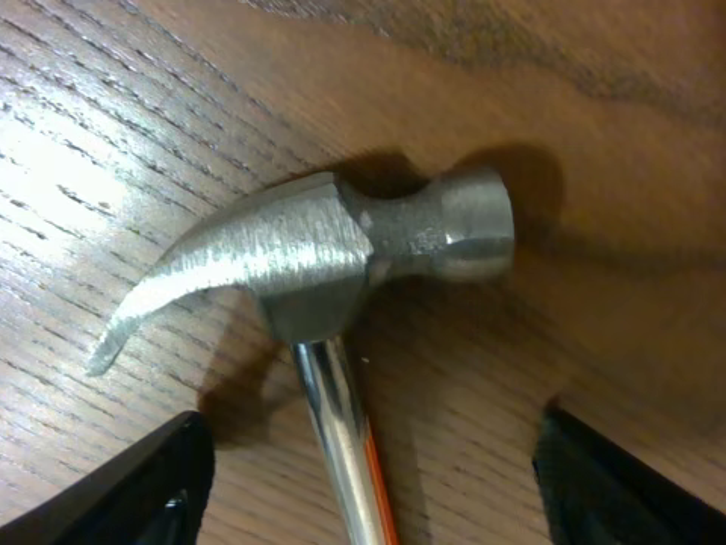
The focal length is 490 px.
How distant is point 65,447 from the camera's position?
0.103m

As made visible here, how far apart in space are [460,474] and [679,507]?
0.047m

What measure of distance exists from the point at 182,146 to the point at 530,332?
0.066 meters

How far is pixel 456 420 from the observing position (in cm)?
9.6

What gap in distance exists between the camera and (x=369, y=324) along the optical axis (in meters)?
0.088

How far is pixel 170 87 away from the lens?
0.073m

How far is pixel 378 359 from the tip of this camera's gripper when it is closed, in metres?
0.019

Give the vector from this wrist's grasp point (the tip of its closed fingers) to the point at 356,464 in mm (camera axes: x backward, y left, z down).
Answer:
(3, 1, 1)

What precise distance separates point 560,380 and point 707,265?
0.031m

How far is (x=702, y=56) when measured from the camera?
0.068m

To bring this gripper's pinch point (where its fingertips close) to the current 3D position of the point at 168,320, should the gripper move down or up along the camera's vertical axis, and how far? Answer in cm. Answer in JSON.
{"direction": "up", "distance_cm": 2.6}

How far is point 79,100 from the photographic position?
0.074 metres

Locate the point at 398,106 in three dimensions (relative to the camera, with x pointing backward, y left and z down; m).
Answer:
(-0.073, -0.005, -0.025)

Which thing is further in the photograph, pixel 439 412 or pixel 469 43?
pixel 439 412

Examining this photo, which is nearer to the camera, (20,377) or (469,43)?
(469,43)

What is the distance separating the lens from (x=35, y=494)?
10.8 centimetres

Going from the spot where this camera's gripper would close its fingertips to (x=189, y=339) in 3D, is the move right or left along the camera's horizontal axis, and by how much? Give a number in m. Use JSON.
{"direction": "left", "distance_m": 0.032}

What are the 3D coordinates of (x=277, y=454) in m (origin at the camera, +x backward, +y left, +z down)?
(-0.101, 0.018, 0.037)

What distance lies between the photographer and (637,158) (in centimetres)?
7.4

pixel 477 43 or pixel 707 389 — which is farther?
pixel 707 389

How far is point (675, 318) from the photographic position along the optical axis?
8.5 cm

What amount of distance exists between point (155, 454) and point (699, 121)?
97 mm

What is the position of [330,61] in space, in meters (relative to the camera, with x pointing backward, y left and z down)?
(-0.071, 0.005, -0.031)
